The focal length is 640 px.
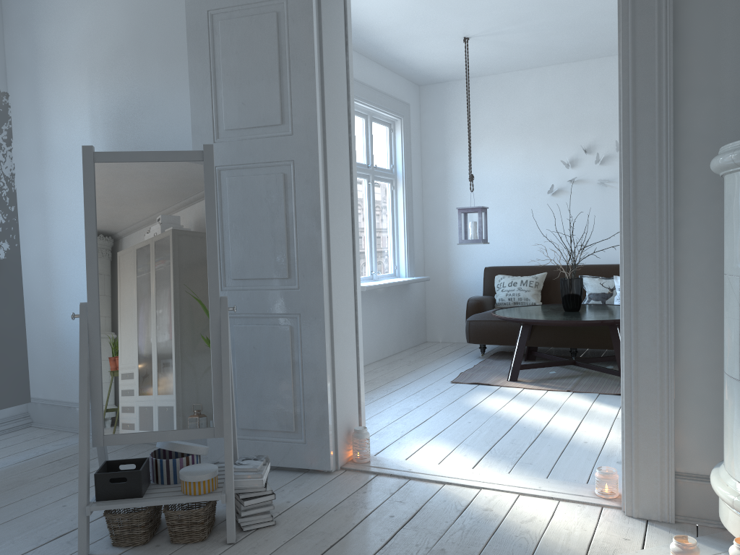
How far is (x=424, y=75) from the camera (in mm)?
6570

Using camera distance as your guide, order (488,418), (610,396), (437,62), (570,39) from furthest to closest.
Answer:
(437,62) → (570,39) → (610,396) → (488,418)

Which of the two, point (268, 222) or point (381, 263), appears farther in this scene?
point (381, 263)

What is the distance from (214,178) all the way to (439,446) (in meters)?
1.84

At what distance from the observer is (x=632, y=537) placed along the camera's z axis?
7.54 feet

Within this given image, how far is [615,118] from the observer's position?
6.12 metres

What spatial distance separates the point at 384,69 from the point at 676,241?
4.41m

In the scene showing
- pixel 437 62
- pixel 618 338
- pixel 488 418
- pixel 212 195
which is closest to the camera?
pixel 212 195

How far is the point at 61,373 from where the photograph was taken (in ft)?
13.1

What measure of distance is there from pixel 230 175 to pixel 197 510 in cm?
155

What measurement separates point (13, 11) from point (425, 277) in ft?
13.5

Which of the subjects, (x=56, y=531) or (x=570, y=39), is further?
(x=570, y=39)

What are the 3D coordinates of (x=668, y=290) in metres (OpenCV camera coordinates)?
(1.10, 0.01, 2.35)

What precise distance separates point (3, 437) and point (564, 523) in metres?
3.28

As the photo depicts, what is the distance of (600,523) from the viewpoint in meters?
2.42

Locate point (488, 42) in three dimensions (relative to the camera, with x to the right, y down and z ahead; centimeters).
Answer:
(103, -214, 556)

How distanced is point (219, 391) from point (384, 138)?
14.5 feet

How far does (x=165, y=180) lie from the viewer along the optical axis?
97.8 inches

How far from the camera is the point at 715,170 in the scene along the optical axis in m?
2.02

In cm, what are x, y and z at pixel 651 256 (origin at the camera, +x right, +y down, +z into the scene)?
(104, -12, 237)

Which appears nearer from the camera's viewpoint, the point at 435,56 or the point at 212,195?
the point at 212,195

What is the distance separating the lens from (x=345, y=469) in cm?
311

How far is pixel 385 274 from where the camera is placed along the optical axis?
20.9ft
